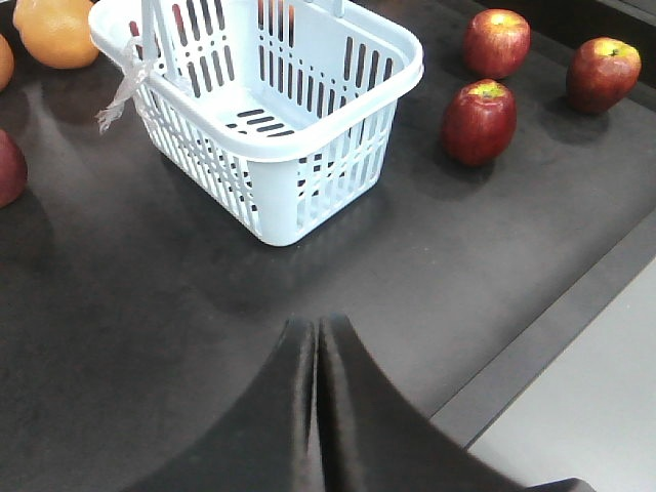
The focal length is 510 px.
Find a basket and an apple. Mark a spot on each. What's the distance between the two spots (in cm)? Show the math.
Basket: pixel (268, 96), depth: about 60.0 cm
Apple: pixel (605, 67), depth: about 54.6 cm
Difference across the image: about 36.8 cm
Depth difference = 60.0 - 54.6 = 5.4 cm
Total distance = sqrt(difference across the image^2 + depth difference^2) = sqrt(36.8^2 + 5.4^2) = 37.2 cm
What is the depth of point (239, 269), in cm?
45.4
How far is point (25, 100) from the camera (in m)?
0.608
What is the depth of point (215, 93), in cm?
59.4
